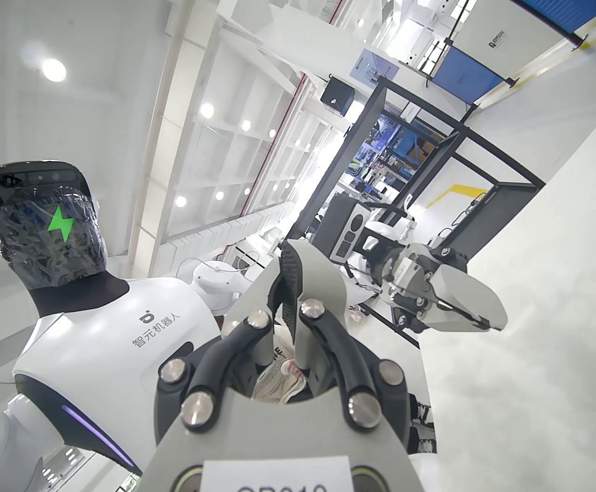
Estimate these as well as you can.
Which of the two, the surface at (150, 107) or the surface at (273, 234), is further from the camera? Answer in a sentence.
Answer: The surface at (273, 234) is more distant.
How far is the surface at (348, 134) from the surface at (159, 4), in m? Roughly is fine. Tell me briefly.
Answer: 3.0 m or so.
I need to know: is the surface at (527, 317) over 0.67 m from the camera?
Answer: No
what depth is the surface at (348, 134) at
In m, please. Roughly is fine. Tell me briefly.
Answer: Roughly 0.9 m.
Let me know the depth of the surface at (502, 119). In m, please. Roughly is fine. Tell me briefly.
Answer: About 1.9 m.
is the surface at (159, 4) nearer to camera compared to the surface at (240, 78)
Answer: Yes
